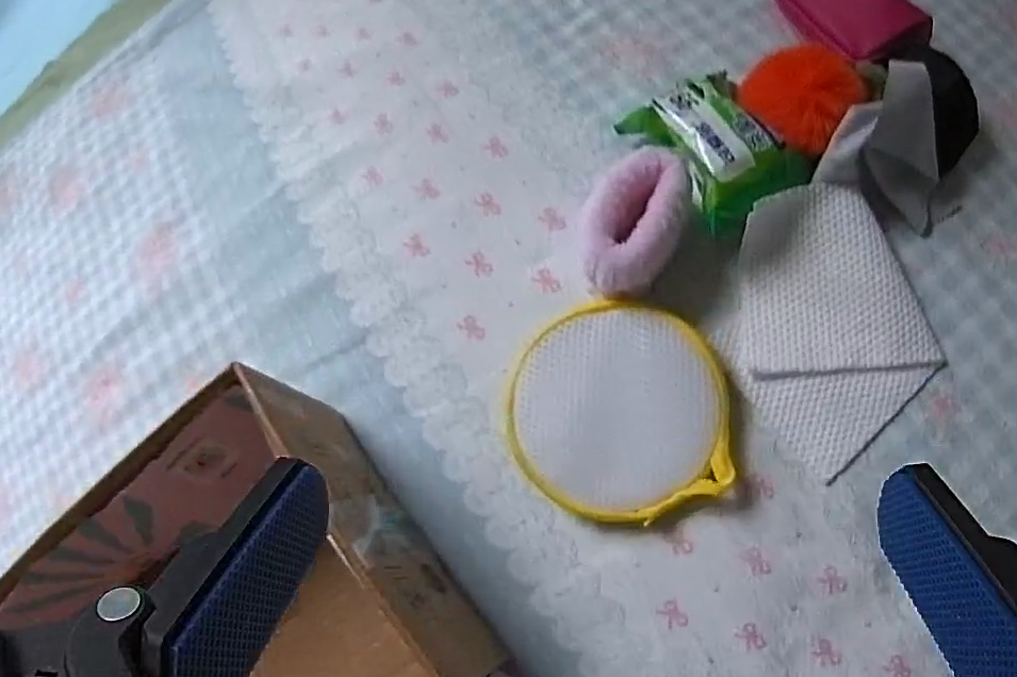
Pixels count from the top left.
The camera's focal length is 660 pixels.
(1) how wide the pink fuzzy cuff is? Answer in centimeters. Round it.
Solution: approximately 5 centimeters
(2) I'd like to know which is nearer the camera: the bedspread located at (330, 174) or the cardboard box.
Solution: the cardboard box
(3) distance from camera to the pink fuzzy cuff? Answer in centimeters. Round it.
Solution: approximately 32 centimeters
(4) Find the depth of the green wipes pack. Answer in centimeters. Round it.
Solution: approximately 32 centimeters
